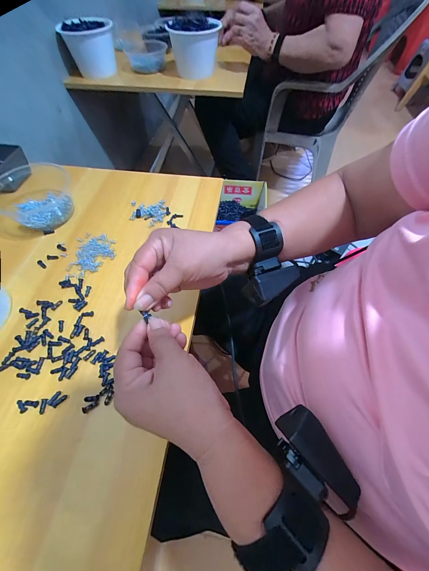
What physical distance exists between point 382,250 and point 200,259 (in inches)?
6.47

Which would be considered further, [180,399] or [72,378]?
[72,378]

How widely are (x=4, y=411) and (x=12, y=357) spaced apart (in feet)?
0.212

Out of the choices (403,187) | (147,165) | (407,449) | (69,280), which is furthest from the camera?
(147,165)

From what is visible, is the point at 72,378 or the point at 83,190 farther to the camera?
the point at 83,190

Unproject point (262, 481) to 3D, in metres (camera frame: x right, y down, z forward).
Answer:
(0.032, 0.132, 0.159)

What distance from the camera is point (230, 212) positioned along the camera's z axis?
106.5 centimetres

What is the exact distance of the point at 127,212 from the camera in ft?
1.491

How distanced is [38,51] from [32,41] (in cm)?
2.0

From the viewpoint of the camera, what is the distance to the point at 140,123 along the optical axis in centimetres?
102.3

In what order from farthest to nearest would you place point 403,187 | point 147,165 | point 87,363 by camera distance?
point 147,165
point 87,363
point 403,187

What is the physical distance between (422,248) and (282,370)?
0.177 meters

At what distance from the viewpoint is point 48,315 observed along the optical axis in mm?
341

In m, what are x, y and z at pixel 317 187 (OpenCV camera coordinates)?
(0.126, -0.120, 0.290)

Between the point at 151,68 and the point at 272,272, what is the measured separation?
3.059 ft

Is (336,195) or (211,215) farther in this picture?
(211,215)

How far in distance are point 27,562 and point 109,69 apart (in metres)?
1.139

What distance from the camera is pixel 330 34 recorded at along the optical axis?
2.143ft

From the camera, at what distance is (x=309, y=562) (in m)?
0.140

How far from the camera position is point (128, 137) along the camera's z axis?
3.676 ft

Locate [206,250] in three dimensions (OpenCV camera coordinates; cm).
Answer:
(-0.8, -3.4, 23.3)

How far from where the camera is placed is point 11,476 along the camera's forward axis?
0.243m

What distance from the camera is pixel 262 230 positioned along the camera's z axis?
26.2 centimetres
